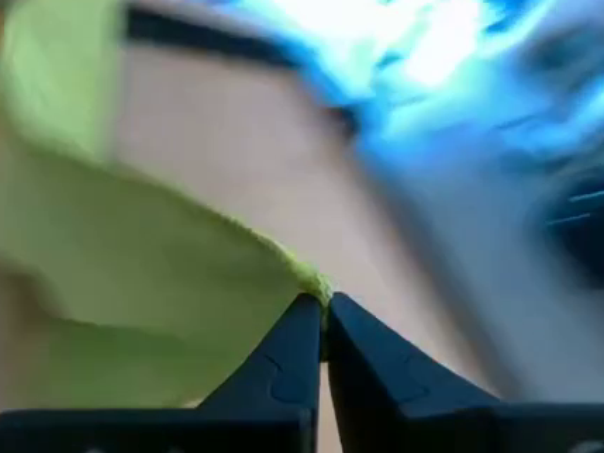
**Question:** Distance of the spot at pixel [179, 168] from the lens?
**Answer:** approximately 0.497 m

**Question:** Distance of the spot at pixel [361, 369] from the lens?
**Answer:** approximately 0.073 m

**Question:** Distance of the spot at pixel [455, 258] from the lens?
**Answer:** approximately 2.111 m

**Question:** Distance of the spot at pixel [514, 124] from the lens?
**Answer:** approximately 3.039 m

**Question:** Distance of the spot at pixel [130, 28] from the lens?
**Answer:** approximately 0.639 m

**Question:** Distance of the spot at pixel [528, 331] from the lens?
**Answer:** approximately 2.038 m

